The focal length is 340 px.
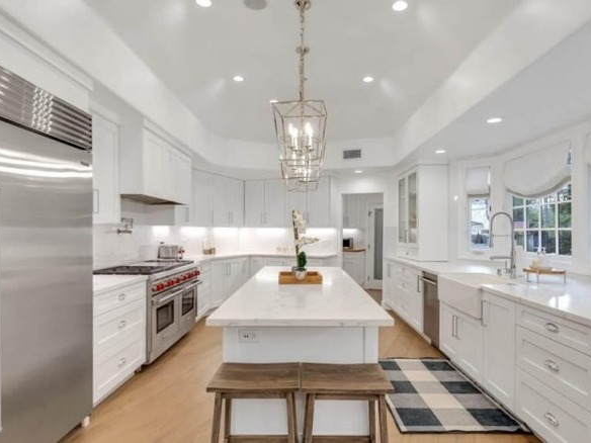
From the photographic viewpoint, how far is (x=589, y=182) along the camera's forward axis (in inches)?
115

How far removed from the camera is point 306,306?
6.42 ft

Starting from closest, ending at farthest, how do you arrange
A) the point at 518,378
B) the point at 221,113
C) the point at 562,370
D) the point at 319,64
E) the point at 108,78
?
the point at 562,370 → the point at 518,378 → the point at 108,78 → the point at 319,64 → the point at 221,113

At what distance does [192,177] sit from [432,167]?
143 inches

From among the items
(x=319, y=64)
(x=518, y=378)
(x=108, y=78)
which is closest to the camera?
(x=518, y=378)

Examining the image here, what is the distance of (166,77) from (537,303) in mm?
3789

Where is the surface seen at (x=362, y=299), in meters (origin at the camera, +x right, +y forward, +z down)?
(0.44, 2.15, 0.51)

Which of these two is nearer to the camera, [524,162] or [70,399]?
[70,399]

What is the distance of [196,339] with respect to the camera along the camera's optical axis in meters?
4.21

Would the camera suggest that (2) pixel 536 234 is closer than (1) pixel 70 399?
No

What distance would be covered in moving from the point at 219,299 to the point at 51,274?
3694 mm

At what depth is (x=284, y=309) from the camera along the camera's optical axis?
1.88 meters

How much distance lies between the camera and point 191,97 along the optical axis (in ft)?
13.2

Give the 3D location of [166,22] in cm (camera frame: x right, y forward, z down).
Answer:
(-99, 263, -153)

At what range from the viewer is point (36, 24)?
1971 millimetres

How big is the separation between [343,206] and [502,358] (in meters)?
4.90

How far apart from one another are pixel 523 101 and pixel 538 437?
238 centimetres

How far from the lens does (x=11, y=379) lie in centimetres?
171

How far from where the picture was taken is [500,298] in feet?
8.15

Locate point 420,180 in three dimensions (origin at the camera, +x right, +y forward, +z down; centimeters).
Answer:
(180, 473, -58)

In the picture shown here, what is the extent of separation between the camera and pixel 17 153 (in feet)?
5.73

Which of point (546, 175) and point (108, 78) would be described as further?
point (546, 175)

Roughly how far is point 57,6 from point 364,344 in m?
2.76
